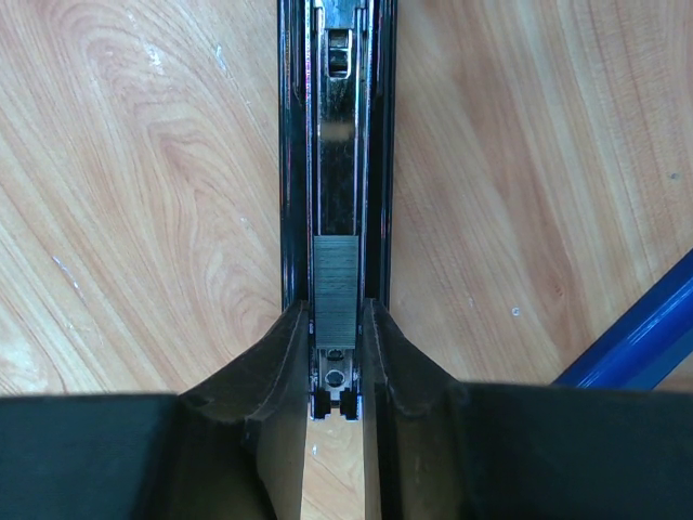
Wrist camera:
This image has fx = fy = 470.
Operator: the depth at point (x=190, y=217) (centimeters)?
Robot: Around 14.8 cm.
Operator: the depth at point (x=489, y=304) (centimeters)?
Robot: Around 16.3 cm.
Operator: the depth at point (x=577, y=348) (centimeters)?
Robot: Around 17.0 cm.
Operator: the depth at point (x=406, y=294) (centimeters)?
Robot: Around 16.0 cm.
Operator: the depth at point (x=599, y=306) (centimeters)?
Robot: Around 16.4 cm.
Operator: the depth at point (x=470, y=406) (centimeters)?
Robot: Around 3.3 cm.
